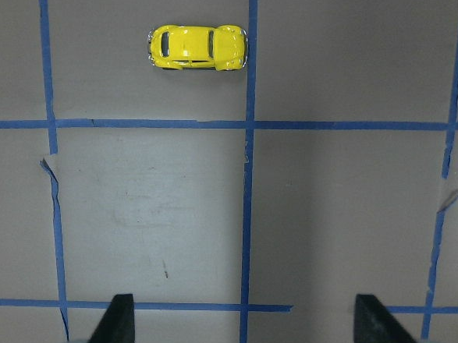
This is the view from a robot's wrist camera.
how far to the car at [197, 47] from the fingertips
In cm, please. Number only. 30.6
